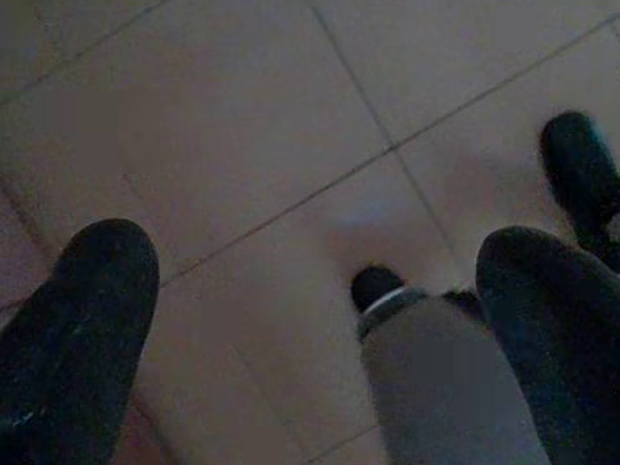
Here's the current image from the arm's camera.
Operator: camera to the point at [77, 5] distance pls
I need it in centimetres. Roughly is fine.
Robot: About 63 cm.
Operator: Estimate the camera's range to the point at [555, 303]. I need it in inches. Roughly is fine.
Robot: About 3 in.
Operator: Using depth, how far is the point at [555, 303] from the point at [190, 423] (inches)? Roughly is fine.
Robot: About 26 in.
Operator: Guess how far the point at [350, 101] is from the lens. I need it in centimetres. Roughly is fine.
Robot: About 63 cm.
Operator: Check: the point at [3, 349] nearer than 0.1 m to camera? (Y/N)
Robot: Y.
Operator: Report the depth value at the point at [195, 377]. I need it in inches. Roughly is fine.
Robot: About 26 in.
